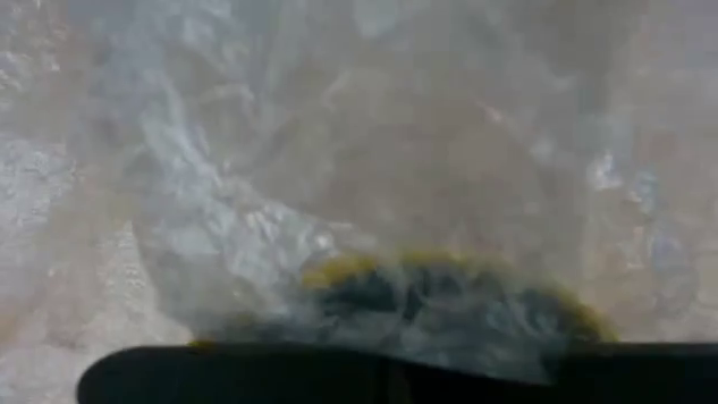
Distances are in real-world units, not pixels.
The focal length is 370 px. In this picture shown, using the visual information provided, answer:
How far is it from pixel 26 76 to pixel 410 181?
0.576ft

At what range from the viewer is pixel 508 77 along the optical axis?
16.7 cm

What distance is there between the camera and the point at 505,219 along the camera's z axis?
172mm

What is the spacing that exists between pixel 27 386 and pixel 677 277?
30.4 centimetres

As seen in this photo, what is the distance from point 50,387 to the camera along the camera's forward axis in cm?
16.4

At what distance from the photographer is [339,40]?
0.16 meters

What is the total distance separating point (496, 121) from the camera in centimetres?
16.8

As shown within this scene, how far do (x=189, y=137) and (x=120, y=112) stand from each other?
33 millimetres

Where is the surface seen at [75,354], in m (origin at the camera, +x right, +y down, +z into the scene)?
(-0.128, 0.069, 0.164)

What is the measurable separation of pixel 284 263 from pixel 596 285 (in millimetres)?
148

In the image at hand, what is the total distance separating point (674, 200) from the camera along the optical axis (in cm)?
17.1

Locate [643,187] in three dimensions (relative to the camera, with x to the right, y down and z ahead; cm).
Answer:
(13.4, -0.7, 17.1)

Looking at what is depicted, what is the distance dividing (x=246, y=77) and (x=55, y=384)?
0.16 meters

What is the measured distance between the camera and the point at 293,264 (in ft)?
0.54

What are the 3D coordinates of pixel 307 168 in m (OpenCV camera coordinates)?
(-0.023, -0.015, 0.167)

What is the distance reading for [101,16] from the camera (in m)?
0.16

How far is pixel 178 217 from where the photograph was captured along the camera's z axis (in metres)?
0.17
